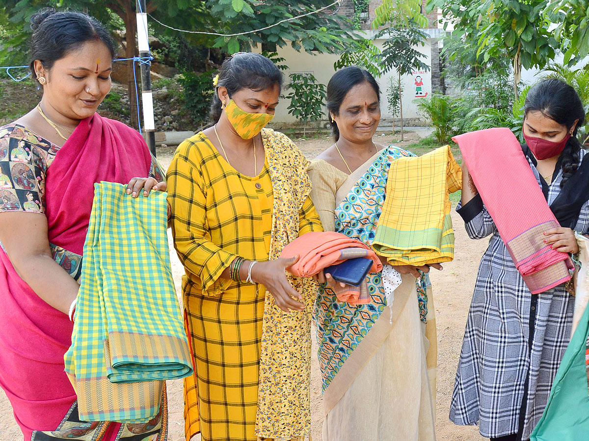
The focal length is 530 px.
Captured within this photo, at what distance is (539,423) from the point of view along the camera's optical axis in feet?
7.53

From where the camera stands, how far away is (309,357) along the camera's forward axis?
245cm

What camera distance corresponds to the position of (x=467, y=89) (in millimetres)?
15812

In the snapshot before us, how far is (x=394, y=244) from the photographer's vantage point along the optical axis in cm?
247

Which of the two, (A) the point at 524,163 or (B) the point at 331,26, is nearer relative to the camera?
(A) the point at 524,163

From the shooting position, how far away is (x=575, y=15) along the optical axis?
3.52 metres

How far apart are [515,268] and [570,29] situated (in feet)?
6.94

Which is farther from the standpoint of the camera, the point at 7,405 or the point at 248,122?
the point at 7,405

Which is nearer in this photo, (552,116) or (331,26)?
(552,116)

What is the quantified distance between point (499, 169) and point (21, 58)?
13.8 metres

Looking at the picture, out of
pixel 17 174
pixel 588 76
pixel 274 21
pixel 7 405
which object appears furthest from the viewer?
pixel 274 21

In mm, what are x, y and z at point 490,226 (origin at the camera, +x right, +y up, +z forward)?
(946, -27, 2574)

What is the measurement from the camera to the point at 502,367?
2.58 m

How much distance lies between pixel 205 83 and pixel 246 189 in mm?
15805

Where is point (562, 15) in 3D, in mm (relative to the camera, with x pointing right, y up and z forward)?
(1930, 1478, 3838)

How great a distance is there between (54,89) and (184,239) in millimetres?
739

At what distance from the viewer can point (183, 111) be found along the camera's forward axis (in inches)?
706

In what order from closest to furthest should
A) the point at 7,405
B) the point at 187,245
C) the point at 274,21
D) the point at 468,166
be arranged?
the point at 187,245, the point at 468,166, the point at 7,405, the point at 274,21

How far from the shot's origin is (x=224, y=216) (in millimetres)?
2248

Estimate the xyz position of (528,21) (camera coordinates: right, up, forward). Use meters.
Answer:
(2.02, 1.72, 4.62)

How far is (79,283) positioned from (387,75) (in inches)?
687

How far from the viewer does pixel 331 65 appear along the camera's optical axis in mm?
17812

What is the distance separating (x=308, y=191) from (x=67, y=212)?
3.48 ft
